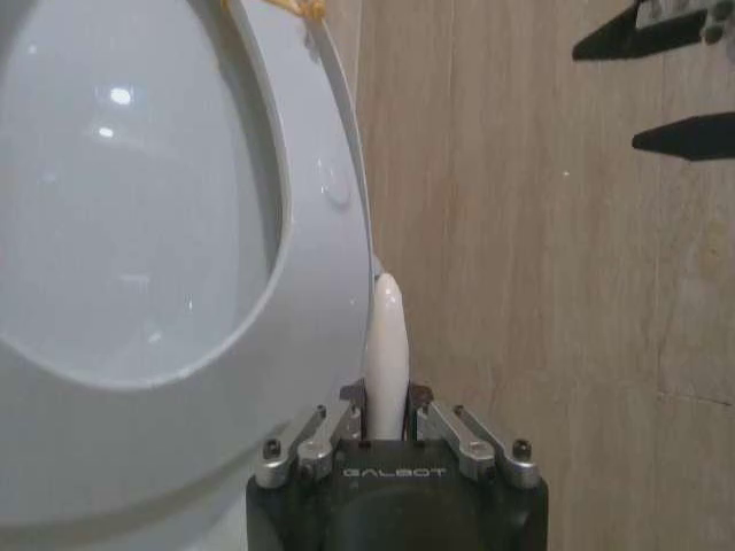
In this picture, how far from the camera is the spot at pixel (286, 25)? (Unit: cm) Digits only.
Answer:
35.0
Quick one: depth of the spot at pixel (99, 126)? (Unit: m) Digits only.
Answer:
0.278
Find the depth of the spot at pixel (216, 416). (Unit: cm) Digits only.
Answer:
26.7
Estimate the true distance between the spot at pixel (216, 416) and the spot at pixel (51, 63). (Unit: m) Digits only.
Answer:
0.219
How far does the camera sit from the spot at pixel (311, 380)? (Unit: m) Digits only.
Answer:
0.312
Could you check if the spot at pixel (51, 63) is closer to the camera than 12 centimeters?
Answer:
no
